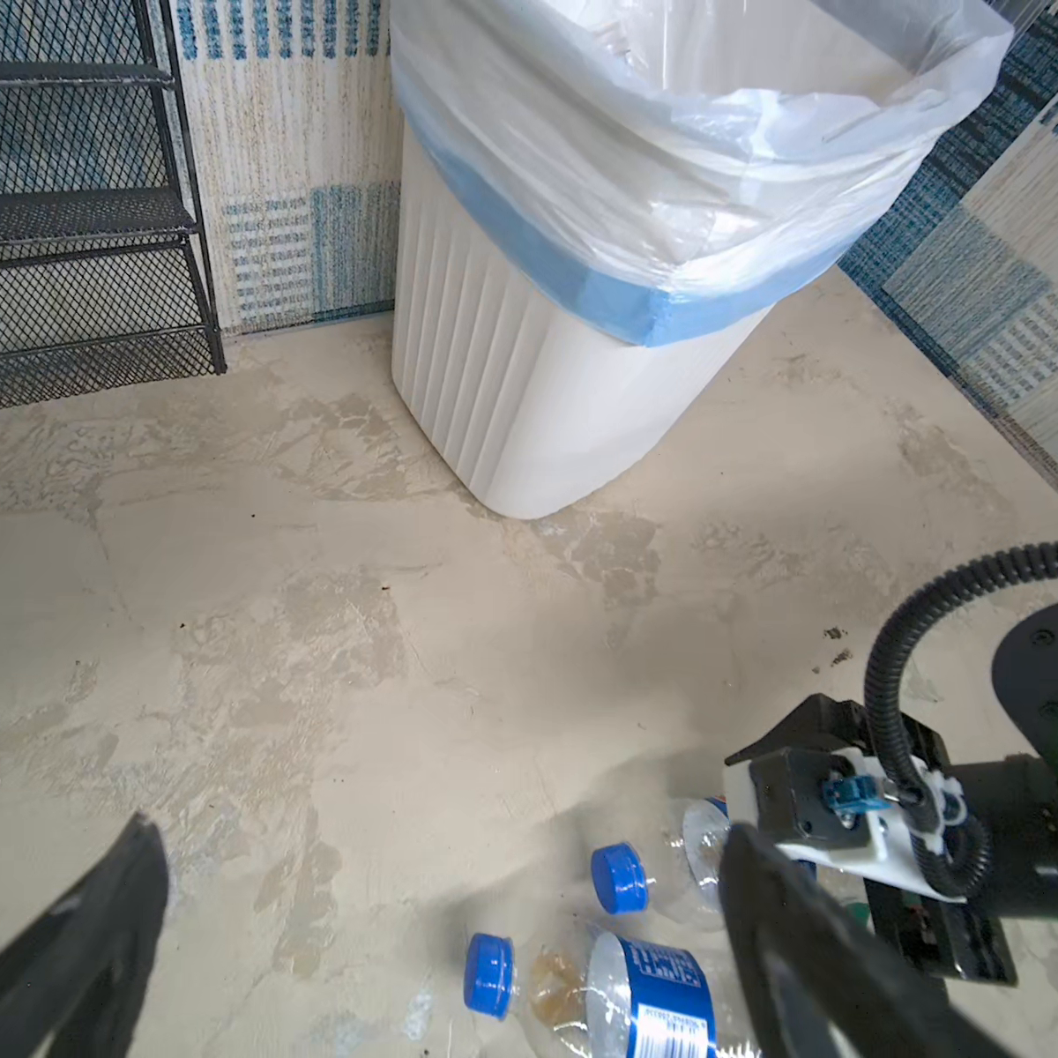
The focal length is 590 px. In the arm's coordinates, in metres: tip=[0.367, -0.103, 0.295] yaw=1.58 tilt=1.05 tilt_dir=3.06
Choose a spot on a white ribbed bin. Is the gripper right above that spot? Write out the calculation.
White ribbed bin: at (542, 406)
Spot straight below the gripper: (357, 906)
Error right in the image ≈ 0.082 m
Error up in the image ≈ 0.222 m
Image right, in the arm's axes = (cos(yaw), sin(yaw)) = (cos(1.58), sin(1.58)) = (-0.009, 1.000)
Image up, in the arm's axes = (-sin(yaw), cos(yaw)) = (-1.000, -0.009)
Move = error right * image right + error up * image up = 0.082 * (-0.009, 1.000) + 0.222 * (-1.000, -0.009) = (-0.223, 0.080) m
Goal = tip + move = (0.367, -0.103) + (-0.223, 0.080) = (0.144, -0.023) m
Distance to move = sqrt((-0.223)^2 + 0.080^2) = 0.237 m
Lined up (within 0.02 m)? 0.237 >= 0.02, so no
